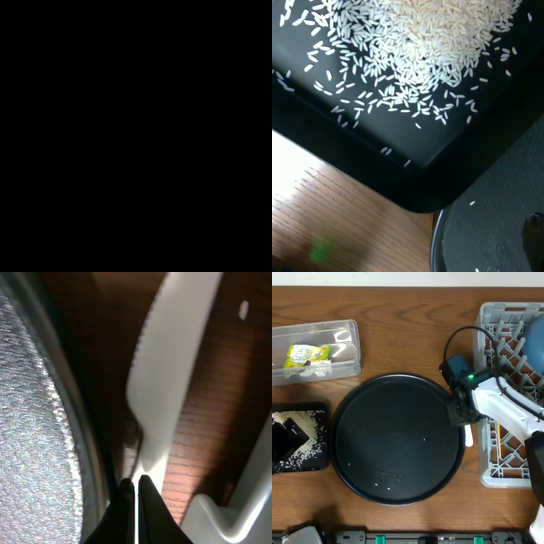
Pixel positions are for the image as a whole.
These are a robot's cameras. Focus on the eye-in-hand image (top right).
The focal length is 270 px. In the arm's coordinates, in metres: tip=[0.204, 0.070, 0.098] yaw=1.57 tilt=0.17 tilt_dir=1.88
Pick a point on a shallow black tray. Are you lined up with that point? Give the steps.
Shallow black tray: pixel (463, 174)
Spot straight below the gripper: (372, 121)
Gap right in the image ~ 0.063 m
Gap up in the image ~ -0.036 m
Image right, in the arm's axes = (cos(yaw), sin(yaw)) = (cos(1.57), sin(1.57)) = (0.001, 1.000)
Image up, in the arm's axes = (-sin(yaw), cos(yaw)) = (-1.000, 0.001)
Move = gap right * image right + gap up * image up = 0.063 * (0.001, 1.000) + (-0.036) * (-1.000, 0.001) = (0.036, 0.063) m
Target = tip + move = (0.204, 0.070) + (0.036, 0.063) = (0.240, 0.133) m
Length of the move = sqrt(0.036**2 + 0.063**2) = 0.073 m
Lined up (within 0.02 m)? 0.073 >= 0.02, so no
